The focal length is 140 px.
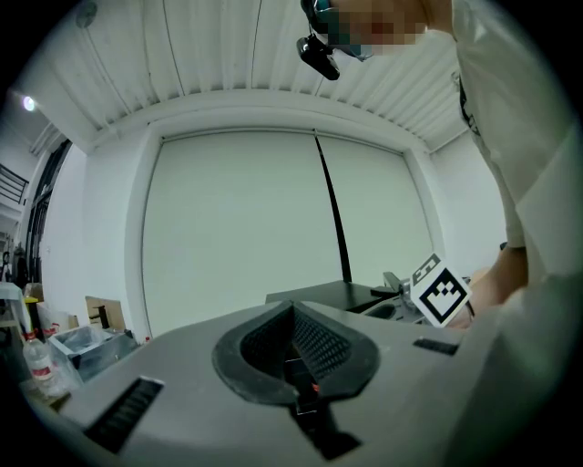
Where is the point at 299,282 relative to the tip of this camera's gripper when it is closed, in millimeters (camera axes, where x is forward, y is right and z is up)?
(991, 62, -351)

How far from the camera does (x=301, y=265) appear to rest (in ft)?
3.72

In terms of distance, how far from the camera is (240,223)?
107.7 cm

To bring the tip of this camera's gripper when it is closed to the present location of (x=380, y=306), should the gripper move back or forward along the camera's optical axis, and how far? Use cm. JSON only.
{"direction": "forward", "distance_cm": 10.5}

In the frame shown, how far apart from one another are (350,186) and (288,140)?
33.47 inches

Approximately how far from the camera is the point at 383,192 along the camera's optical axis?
1533 mm

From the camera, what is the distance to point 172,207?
964 mm

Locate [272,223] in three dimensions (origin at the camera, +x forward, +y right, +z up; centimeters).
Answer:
(114.0, -15.0, 7.9)

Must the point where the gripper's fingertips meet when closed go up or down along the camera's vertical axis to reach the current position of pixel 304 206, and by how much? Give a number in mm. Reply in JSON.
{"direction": "up", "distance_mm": 298}

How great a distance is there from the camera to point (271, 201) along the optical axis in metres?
1.17

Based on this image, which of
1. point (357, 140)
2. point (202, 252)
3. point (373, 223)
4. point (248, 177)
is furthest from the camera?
point (357, 140)

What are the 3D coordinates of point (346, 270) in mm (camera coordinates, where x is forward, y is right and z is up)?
(1228, 527, -350)

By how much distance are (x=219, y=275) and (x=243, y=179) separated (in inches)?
33.19

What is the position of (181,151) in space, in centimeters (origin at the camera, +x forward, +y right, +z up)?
(106.9, -111.1, 83.2)

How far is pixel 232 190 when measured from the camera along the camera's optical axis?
1.11m

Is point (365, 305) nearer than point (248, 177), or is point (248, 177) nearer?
point (365, 305)

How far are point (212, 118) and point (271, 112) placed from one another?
0.62 m

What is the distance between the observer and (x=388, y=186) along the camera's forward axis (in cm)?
158.2

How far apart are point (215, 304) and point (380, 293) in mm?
1070

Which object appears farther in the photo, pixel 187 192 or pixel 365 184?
pixel 365 184

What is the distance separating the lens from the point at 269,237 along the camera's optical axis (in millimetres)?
1110

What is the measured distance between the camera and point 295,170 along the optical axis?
1.29 m

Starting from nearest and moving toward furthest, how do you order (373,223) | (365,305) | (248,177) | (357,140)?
(365,305) → (248,177) → (373,223) → (357,140)

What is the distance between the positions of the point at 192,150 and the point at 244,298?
4.904 ft

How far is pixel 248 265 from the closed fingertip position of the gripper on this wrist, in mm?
999

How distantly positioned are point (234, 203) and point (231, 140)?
0.73 m
